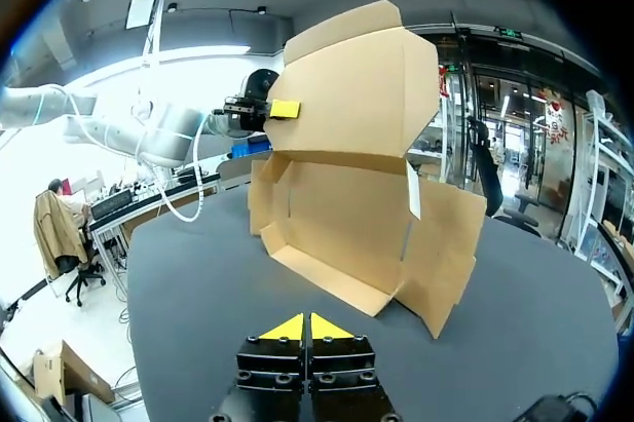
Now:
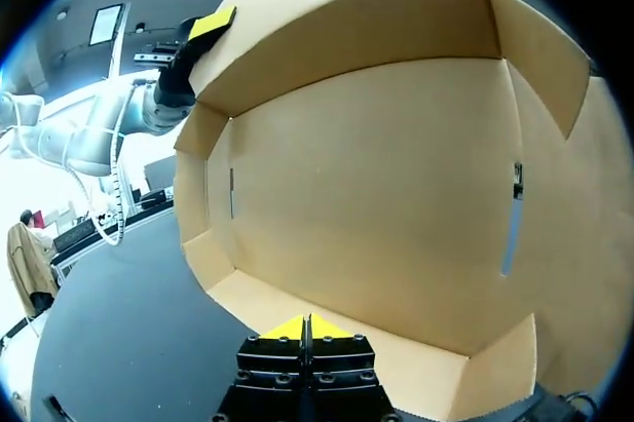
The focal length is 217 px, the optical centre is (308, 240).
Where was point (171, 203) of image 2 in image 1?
[206, 179]
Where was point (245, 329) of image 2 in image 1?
[298, 278]
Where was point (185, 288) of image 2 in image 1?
[256, 253]
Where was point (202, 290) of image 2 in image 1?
[268, 254]
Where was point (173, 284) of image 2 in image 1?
[246, 251]
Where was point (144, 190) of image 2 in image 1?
hidden
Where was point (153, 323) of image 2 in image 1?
[241, 272]
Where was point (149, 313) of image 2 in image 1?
[236, 267]
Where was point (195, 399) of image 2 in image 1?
[274, 301]
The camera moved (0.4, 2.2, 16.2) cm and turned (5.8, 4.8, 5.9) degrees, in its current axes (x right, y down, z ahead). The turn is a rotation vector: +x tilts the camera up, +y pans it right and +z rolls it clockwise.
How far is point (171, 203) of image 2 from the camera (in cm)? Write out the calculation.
Same point in image 1: (206, 179)
Lens distortion: too large to triangulate
Depth by eye ≈ 109.0 cm
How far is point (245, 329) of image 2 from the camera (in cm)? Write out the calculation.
Same point in image 1: (298, 278)
Lens distortion: too large to triangulate
Depth by eye ≈ 12.4 cm
